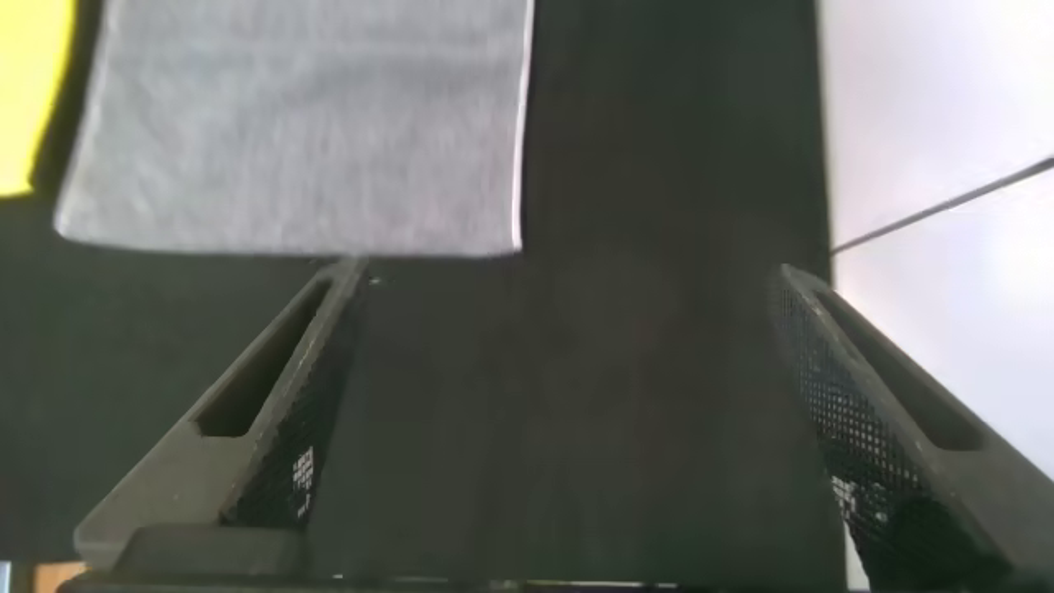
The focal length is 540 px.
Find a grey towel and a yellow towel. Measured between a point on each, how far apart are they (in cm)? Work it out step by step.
Grey towel: at (302, 129), depth ≈ 39.9 cm
Yellow towel: at (27, 73), depth ≈ 40.3 cm
Gap across the image ≈ 21.6 cm
Depth gap = 40.3 - 39.9 = 0.4 cm
Distance = sqrt(gap across the image^2 + depth gap^2) = sqrt(21.6^2 + 0.4^2) = 21.6 cm
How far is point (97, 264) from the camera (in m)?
0.382
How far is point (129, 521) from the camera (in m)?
0.065
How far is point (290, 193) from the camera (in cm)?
39.2
